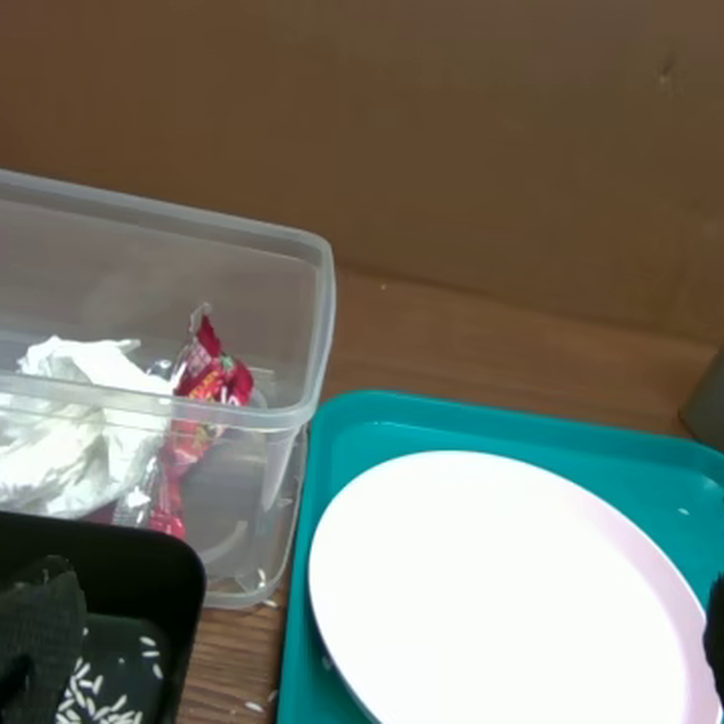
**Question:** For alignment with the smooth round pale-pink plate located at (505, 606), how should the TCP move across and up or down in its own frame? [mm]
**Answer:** 51 mm right / 163 mm down.

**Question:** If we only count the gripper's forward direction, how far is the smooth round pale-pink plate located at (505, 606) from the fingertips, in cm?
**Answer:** 15.3 cm.

